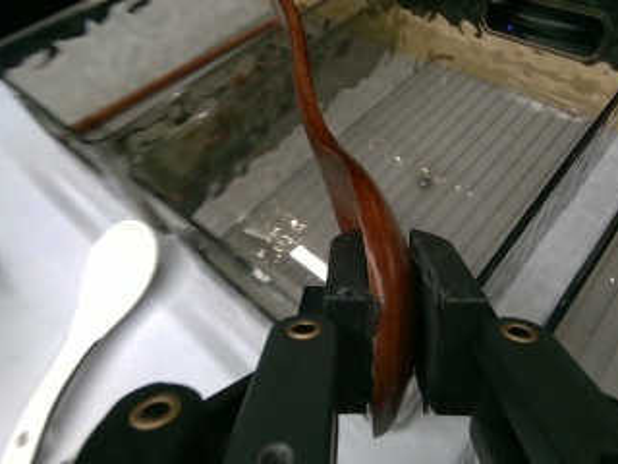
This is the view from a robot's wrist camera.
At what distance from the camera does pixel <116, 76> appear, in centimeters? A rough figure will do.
35 centimeters
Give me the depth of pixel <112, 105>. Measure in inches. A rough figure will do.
14 inches
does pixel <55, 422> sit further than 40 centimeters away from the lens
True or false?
False
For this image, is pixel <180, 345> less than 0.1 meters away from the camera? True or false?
False
